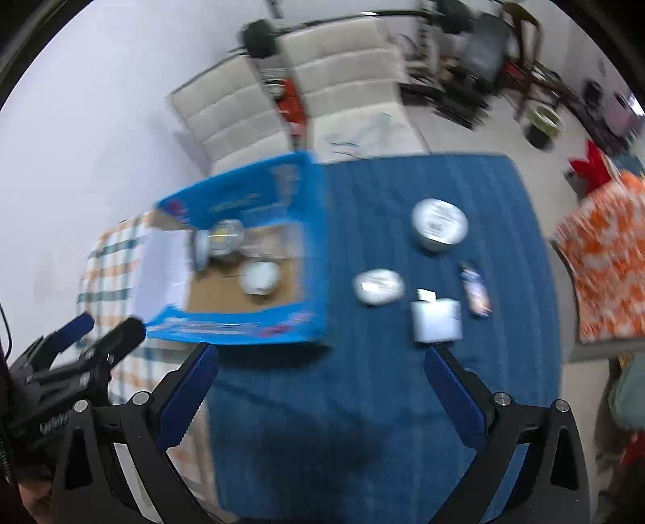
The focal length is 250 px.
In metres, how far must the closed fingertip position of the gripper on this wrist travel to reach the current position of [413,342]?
0.23

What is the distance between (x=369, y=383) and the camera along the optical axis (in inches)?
12.18

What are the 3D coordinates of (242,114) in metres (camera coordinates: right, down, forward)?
(-0.325, -0.660, 0.837)

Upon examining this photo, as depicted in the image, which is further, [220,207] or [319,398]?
[220,207]

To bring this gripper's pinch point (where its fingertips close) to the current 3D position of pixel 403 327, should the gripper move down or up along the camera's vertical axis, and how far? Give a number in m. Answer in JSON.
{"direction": "down", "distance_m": 0.036}

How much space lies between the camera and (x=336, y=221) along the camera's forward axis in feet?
1.28

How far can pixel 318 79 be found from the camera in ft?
2.44

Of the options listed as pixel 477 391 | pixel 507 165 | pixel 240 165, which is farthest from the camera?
pixel 240 165

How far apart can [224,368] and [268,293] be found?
0.499ft

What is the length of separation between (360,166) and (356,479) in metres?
0.51

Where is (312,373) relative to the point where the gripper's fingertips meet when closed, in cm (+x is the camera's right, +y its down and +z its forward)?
(-1.3, 10.6, 20.4)

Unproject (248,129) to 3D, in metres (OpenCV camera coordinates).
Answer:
(-0.310, -0.621, 0.908)

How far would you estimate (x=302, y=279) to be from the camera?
0.37 meters

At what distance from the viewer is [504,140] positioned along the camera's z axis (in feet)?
3.59

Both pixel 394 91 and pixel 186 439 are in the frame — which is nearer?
pixel 186 439

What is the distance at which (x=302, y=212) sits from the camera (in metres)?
0.39

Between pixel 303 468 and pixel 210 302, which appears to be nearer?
pixel 303 468

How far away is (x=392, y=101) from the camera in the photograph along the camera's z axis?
32.46 inches

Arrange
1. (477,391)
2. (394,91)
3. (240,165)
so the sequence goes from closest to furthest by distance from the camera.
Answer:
(477,391), (394,91), (240,165)

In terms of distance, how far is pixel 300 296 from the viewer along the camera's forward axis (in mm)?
367

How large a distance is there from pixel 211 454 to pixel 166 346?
0.23 meters

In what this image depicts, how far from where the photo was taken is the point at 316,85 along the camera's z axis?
767mm

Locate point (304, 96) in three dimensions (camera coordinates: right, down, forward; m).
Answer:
(-0.065, -0.710, 0.810)

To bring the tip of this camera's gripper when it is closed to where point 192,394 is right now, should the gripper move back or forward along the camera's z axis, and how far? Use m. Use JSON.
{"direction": "back", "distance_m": 0.050}

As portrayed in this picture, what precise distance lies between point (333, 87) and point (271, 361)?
0.98 meters

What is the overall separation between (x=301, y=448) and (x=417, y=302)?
273mm

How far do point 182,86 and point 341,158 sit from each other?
0.72 m
